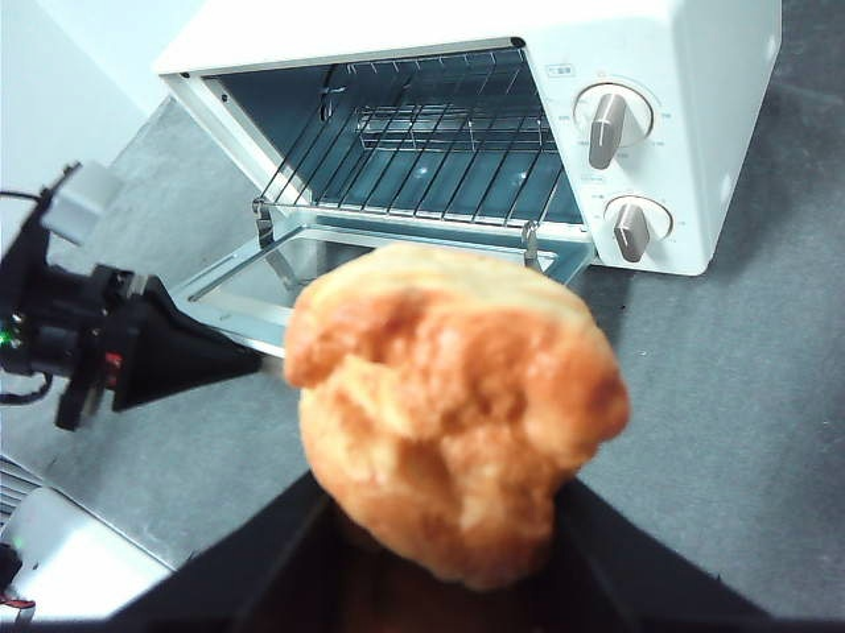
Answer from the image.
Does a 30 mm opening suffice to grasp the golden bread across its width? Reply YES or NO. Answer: NO.
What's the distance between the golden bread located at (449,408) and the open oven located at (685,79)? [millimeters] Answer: 231
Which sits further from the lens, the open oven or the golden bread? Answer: open oven
